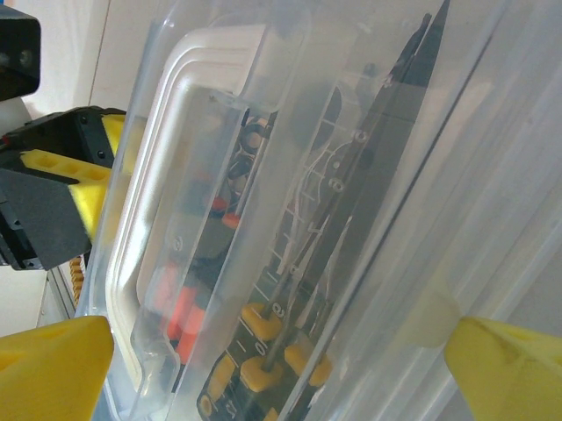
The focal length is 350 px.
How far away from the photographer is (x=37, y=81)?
200mm

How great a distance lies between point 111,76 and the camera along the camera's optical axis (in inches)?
20.93

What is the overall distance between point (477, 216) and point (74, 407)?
5.41 inches

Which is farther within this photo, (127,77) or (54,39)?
(54,39)

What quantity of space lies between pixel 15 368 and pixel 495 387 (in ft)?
0.33

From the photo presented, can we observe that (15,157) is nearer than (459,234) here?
No

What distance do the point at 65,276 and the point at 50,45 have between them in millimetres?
402

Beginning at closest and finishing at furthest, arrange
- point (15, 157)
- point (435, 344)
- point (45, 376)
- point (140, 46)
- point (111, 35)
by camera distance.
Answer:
point (45, 376) → point (435, 344) → point (15, 157) → point (140, 46) → point (111, 35)

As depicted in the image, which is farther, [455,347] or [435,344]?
[435,344]

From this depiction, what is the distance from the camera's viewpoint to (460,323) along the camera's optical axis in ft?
0.30

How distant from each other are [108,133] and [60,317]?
1.831 ft

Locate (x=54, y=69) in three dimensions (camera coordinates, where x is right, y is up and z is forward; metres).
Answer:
(-0.381, 0.239, 0.580)

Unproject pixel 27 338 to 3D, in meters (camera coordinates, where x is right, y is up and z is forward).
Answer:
(-0.056, -0.029, 0.077)

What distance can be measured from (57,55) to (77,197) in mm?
563

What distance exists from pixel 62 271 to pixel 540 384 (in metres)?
0.75

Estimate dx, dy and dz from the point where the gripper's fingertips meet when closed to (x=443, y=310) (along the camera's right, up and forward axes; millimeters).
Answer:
(59, -3, 32)

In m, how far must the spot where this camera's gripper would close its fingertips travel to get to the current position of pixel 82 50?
0.68

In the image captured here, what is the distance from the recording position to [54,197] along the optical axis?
0.16 metres

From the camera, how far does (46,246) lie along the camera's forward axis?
0.558 feet

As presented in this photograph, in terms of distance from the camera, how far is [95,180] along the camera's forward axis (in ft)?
0.54

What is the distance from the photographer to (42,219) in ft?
0.54

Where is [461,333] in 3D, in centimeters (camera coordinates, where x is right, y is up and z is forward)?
(4.9, -3.3, 9.2)

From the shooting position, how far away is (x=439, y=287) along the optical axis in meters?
0.13

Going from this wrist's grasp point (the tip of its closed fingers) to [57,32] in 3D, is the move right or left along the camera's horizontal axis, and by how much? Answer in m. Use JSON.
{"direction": "left", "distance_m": 0.367}

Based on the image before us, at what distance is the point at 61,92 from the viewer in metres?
0.60

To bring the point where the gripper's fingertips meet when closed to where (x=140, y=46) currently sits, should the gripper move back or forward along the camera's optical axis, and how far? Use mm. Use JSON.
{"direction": "forward", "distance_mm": 366}

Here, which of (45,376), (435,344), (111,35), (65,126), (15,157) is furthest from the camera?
(111,35)
